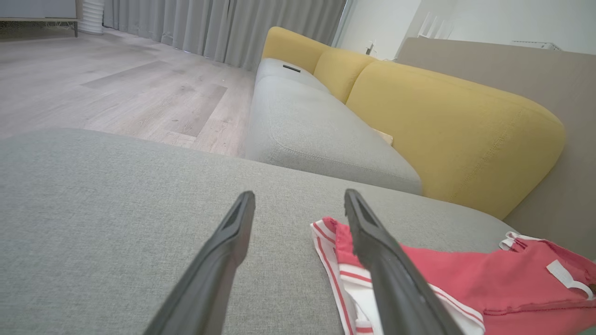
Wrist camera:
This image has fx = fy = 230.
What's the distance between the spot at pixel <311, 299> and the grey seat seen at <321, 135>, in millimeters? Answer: 552 millimetres
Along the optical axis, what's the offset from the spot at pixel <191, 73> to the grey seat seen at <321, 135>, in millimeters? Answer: -1504 millimetres
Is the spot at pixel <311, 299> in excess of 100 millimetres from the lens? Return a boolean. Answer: True
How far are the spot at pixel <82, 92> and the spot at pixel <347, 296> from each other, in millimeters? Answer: 1651 millimetres
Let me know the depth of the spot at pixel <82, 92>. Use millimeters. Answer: 1177 millimetres
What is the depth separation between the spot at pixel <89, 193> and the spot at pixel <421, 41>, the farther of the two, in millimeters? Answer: 1266 millimetres
